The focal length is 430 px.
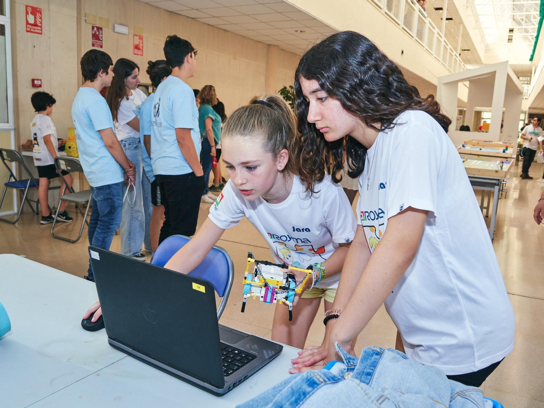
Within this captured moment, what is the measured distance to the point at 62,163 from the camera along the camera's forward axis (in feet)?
14.9

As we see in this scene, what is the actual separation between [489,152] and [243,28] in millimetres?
4644

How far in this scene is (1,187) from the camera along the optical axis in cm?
520

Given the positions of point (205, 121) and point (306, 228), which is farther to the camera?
point (205, 121)

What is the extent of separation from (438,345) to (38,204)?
5.59 meters

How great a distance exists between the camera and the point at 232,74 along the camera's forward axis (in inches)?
331

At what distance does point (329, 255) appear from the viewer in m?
1.51

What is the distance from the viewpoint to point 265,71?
31.2 feet

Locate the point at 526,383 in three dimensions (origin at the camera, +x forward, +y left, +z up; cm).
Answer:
(222, -131, -93)

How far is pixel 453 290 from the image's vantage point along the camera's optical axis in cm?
95

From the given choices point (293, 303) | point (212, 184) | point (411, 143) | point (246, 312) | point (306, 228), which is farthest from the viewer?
point (212, 184)

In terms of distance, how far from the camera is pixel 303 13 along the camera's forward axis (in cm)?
647

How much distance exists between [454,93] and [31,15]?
766cm

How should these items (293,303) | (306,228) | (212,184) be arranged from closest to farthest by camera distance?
(293,303) → (306,228) → (212,184)

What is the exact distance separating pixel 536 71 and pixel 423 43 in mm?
7353

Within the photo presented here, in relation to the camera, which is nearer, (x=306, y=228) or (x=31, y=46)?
(x=306, y=228)

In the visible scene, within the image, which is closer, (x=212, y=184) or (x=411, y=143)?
(x=411, y=143)

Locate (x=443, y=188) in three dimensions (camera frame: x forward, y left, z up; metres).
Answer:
(0.92, -0.36, 0.03)

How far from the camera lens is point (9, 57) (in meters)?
4.96

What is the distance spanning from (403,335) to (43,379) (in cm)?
87

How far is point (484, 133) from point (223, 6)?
17.9ft

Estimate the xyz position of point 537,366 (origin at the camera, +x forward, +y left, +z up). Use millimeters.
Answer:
(2394, -1474, -902)

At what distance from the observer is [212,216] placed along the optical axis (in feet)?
4.58
